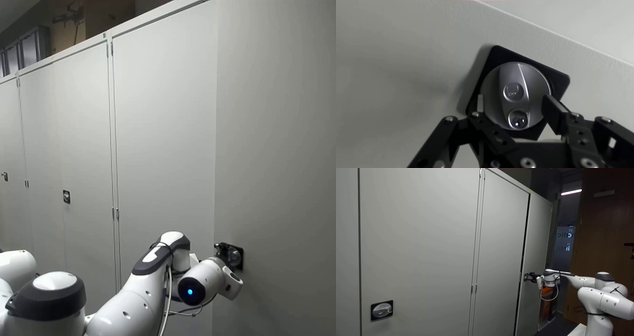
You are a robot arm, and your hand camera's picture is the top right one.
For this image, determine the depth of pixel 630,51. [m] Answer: about 0.172 m
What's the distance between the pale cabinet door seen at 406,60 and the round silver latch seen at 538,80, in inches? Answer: about 6.5 in
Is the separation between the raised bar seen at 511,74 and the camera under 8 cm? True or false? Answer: false
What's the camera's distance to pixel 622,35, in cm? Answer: about 17.0 cm
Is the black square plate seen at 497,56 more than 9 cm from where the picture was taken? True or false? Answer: true
